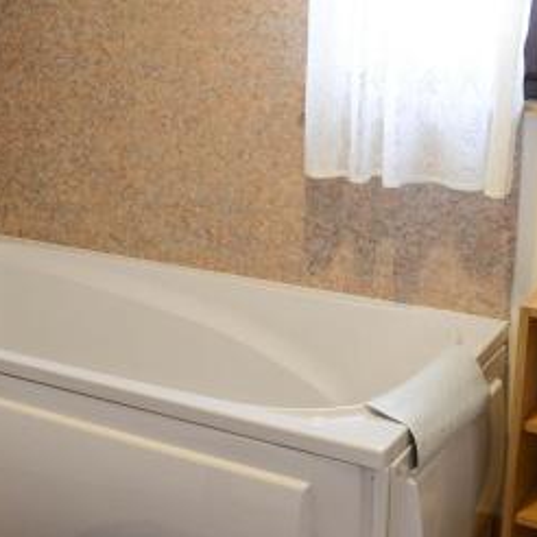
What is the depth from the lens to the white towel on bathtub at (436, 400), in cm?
179.0
